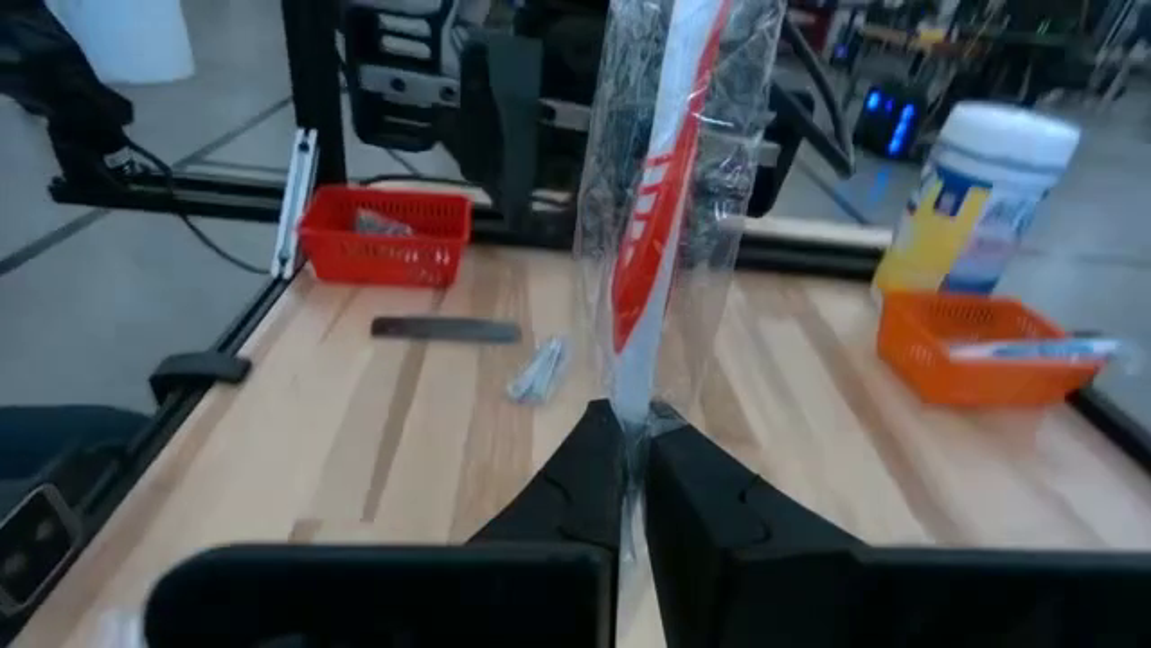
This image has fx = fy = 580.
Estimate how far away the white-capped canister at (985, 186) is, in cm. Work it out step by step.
Physical size: about 18.3 cm
Edge pixels: (937, 288), (1023, 108)
Apparent size = sqrt((1023 - 937)^2 + (288 - 108)^2) = 199 px
Depth = focal length * physical size / apparent size = 580 * 18.3 / 199 = 53.3 cm
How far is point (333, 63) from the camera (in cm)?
54.7
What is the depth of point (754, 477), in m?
0.074
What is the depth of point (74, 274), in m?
1.887
